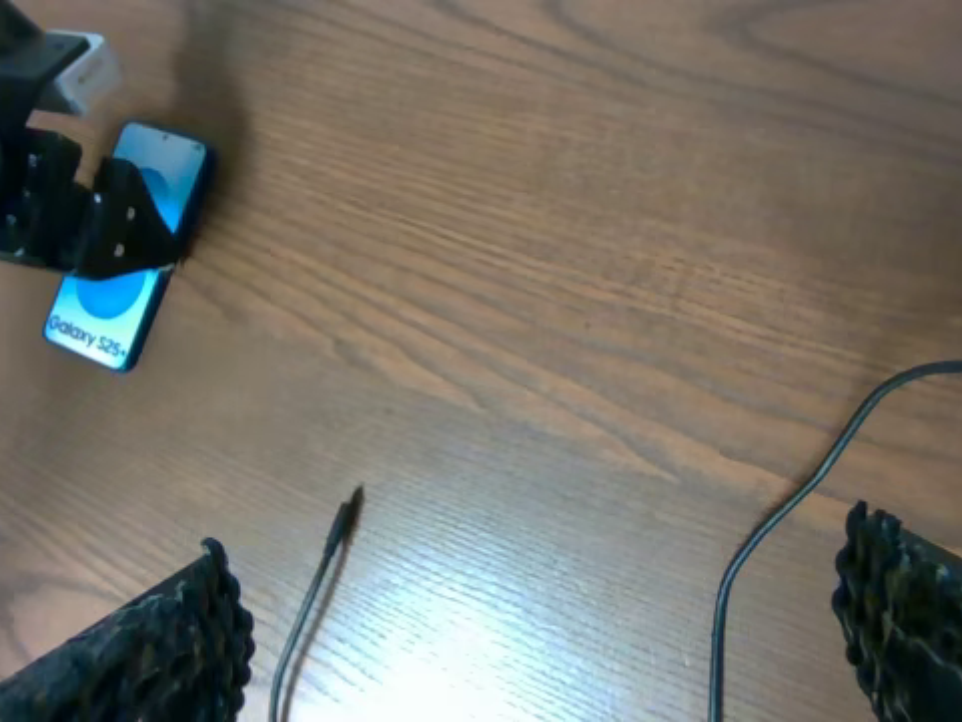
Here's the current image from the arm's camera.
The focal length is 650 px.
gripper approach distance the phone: 31 centimeters
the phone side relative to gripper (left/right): left
